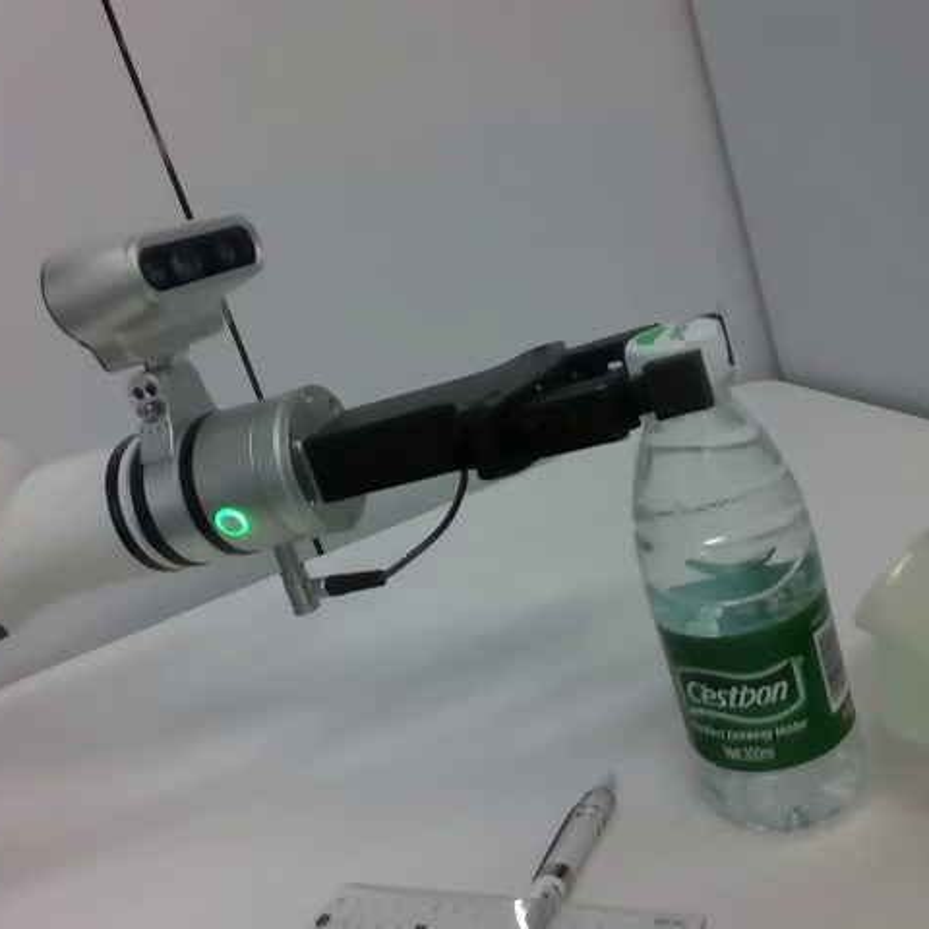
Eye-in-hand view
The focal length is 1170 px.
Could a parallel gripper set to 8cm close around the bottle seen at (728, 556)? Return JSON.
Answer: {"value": true}
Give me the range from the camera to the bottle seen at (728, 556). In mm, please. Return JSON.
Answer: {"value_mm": 380}
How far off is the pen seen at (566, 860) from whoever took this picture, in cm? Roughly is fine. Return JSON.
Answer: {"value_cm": 42}
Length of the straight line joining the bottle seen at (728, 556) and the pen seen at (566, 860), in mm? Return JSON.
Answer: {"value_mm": 128}
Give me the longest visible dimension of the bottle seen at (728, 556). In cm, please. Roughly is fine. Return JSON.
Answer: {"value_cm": 18}
